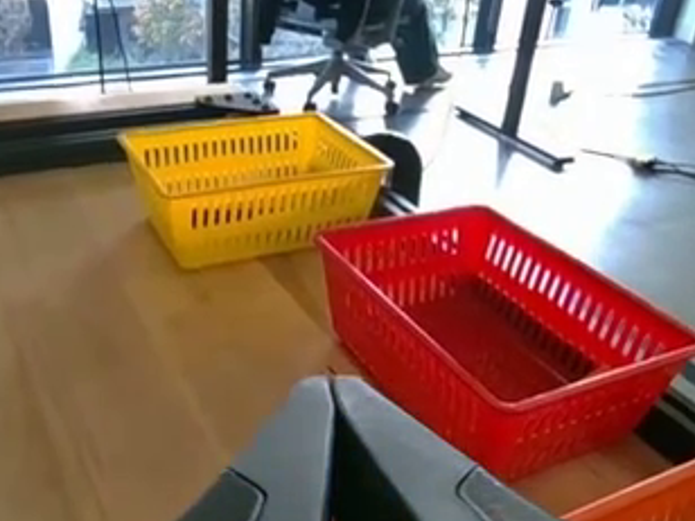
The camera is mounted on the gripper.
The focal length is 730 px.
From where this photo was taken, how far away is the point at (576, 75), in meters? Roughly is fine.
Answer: That's 4.36 m.
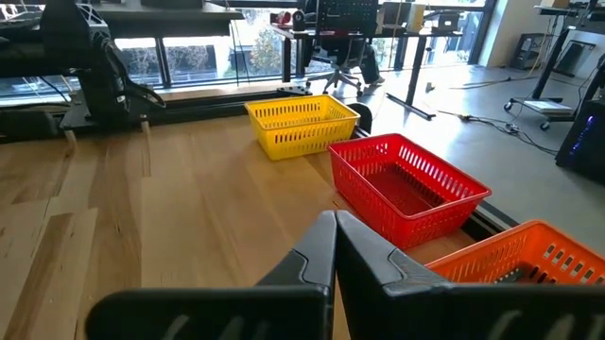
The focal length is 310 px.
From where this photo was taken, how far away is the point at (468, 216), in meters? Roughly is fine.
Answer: That's 0.32 m.
